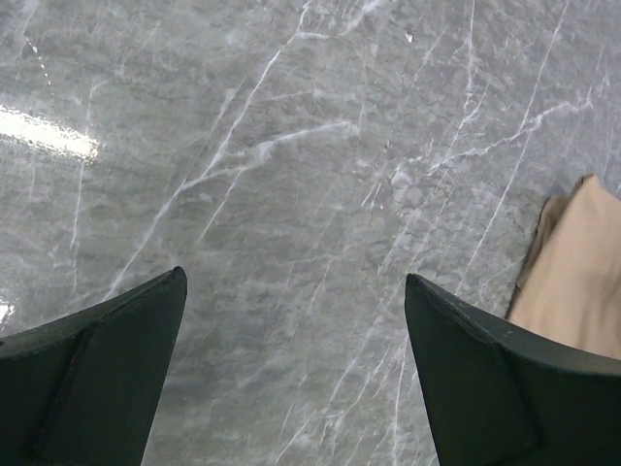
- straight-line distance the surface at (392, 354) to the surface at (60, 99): 322 millimeters.
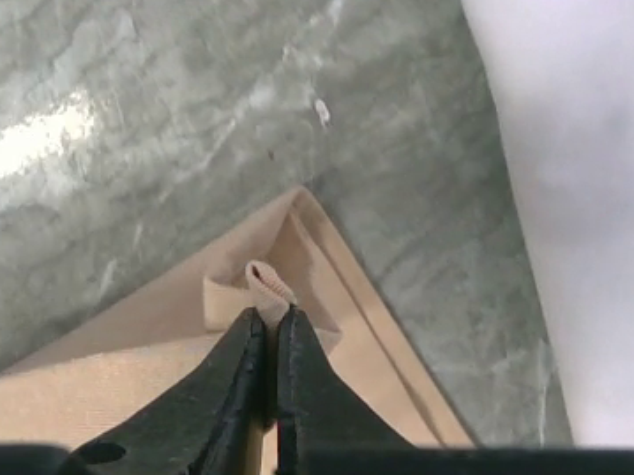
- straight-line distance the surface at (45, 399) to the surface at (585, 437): 169 millimeters.
